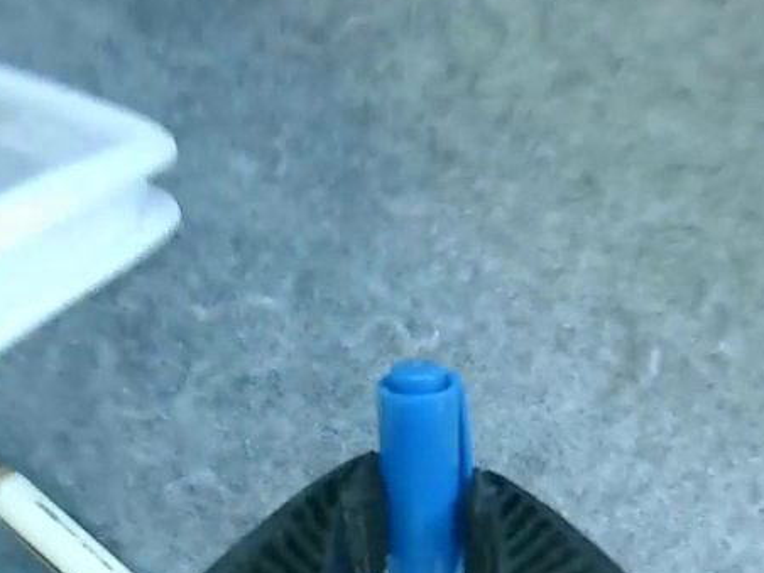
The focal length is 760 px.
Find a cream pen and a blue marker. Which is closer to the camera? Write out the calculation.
Cream pen: pixel (29, 512), depth ~ 19.5 cm
Blue marker: pixel (426, 458), depth ~ 12.2 cm
Comparison: 12.2 < 19.5
Answer: blue marker
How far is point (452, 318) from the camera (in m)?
0.21
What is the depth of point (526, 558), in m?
0.11
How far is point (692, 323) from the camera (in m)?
0.21
